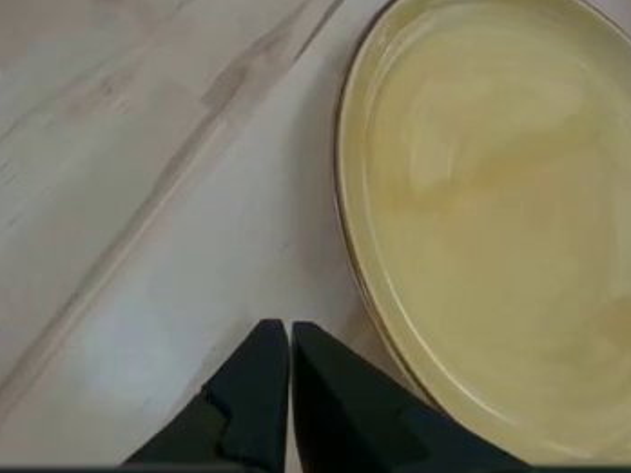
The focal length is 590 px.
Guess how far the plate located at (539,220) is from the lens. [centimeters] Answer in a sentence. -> The camera is 34.2cm from the plate located at (539,220).
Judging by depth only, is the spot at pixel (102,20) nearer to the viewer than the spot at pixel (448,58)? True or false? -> true
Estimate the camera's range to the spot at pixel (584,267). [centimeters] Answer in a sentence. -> The spot at pixel (584,267) sits about 34.4cm away.
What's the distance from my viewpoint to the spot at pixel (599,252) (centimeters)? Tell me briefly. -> Depth: 35.1cm.
